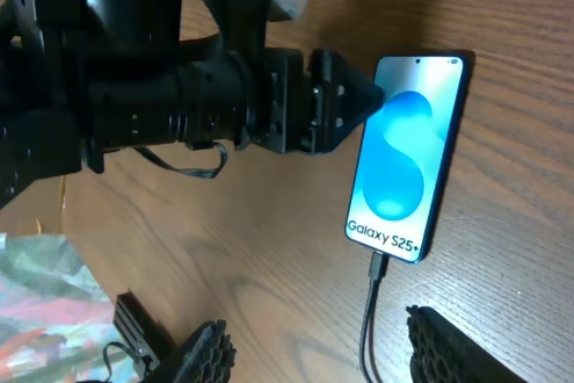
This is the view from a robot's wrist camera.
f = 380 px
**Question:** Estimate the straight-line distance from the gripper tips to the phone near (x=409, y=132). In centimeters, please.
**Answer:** It's 23.2 centimeters.

